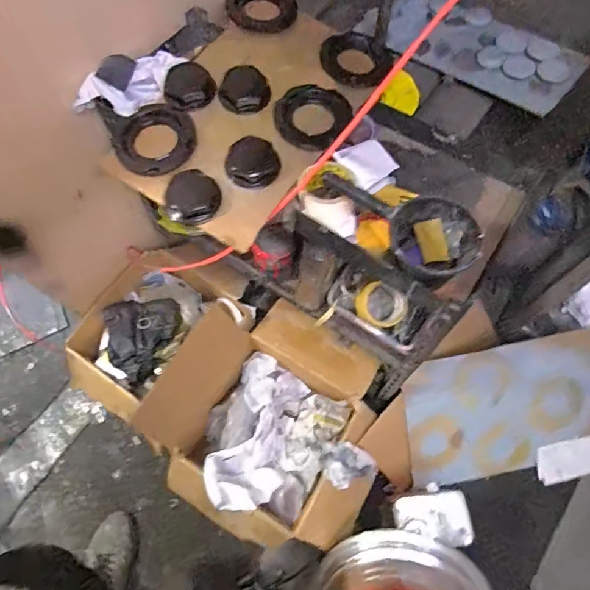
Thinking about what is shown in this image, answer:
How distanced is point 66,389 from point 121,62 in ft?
3.12

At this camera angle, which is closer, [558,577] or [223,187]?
[223,187]

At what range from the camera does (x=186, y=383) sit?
44.25 inches

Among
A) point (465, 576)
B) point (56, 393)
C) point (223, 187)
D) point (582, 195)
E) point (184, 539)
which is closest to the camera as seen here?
point (223, 187)

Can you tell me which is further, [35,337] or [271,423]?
[35,337]

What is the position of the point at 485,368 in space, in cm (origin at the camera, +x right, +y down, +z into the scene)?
(49.7, 19.2, 115.4)

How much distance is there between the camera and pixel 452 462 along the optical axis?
3.876 feet

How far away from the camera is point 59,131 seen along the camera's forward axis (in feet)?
2.94

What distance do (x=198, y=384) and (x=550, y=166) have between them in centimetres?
100.6

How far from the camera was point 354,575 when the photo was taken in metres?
0.92

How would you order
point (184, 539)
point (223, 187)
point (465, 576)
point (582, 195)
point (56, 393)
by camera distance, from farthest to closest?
point (56, 393), point (184, 539), point (582, 195), point (465, 576), point (223, 187)

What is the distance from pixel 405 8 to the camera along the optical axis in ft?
3.63

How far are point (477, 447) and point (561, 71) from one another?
3.121 feet

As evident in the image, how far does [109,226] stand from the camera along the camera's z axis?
43.96 inches

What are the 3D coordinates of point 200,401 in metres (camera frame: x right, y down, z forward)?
(-0.240, 0.269, 1.120)

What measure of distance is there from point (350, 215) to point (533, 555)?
1.01 metres

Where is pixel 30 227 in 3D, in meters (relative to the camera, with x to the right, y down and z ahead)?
(-0.625, -0.159, 1.044)

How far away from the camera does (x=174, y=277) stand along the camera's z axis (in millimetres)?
1260

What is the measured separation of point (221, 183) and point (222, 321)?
0.49 metres

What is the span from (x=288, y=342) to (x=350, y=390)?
0.20m

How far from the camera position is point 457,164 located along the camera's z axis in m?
0.82

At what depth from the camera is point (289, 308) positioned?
3.856ft

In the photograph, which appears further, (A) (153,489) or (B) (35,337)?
(B) (35,337)
